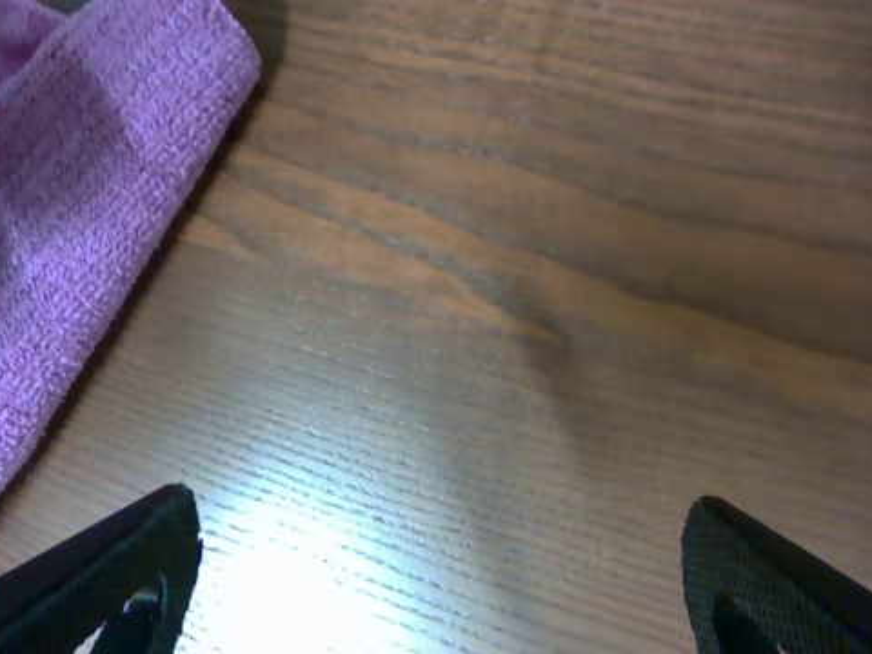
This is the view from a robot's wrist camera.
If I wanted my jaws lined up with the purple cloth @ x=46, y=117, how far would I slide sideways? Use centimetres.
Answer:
Left: 13.1 centimetres
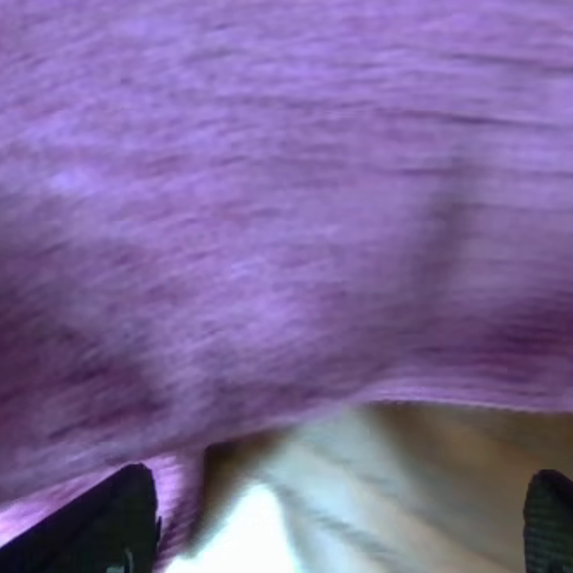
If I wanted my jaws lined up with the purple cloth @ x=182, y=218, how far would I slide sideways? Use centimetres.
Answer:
Left: 4.0 centimetres
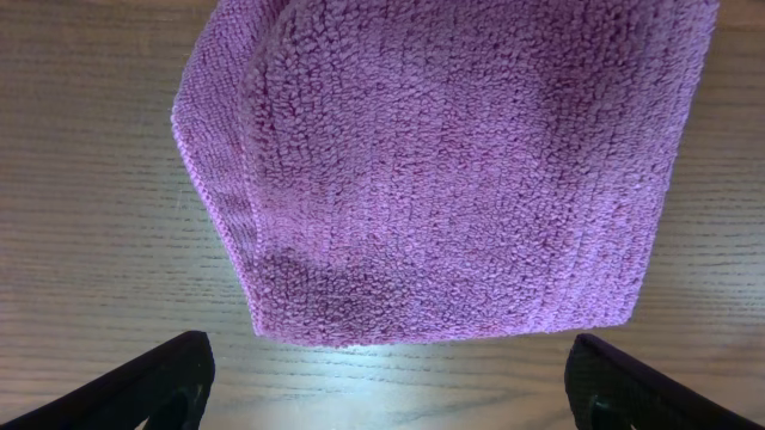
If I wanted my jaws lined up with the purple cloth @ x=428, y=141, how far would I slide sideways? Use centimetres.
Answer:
Right: 1.4 centimetres
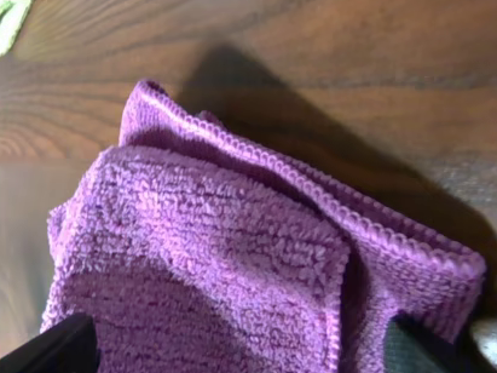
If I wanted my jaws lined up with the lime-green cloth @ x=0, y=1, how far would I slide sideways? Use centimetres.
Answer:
Left: 21.6 centimetres
